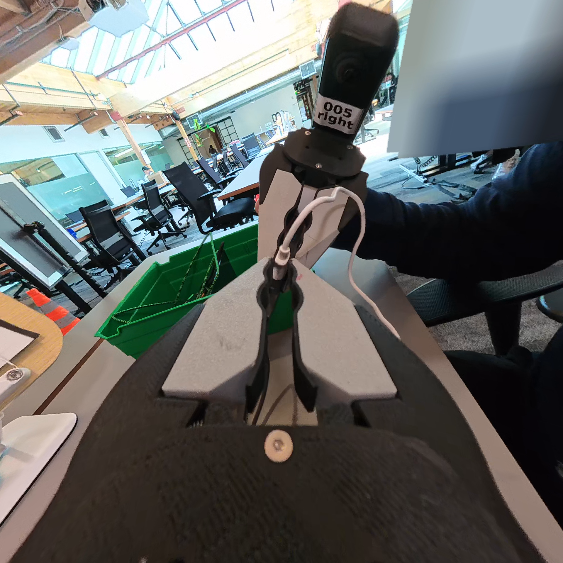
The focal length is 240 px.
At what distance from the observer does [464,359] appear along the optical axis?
0.372m

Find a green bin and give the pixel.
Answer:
(169, 308)

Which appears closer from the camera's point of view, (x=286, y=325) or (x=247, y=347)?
(x=247, y=347)

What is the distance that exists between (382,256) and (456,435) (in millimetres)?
288

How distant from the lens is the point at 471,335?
39.62 inches

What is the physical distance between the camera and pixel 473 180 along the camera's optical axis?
2.217 metres

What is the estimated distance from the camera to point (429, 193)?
2.307m

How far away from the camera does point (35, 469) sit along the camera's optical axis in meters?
0.287

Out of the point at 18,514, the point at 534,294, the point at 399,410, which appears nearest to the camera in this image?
the point at 399,410

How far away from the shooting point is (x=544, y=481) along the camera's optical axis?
9.34 inches

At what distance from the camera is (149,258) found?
90.5 centimetres

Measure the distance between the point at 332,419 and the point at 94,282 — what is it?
3.353 ft

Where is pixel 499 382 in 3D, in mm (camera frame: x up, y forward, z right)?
(-140, 328, 302)

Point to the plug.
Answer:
[281, 259]

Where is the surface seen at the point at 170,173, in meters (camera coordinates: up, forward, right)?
(0.988, 2.165, -1.020)

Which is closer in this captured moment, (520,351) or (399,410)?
(399,410)

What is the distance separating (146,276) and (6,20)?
5.506 meters

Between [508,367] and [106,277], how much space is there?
4.510m

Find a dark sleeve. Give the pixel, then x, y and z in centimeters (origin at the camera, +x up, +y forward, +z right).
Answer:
(456,213), at (8.4, 28.9, 21.5)

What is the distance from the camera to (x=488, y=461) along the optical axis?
16.8 centimetres
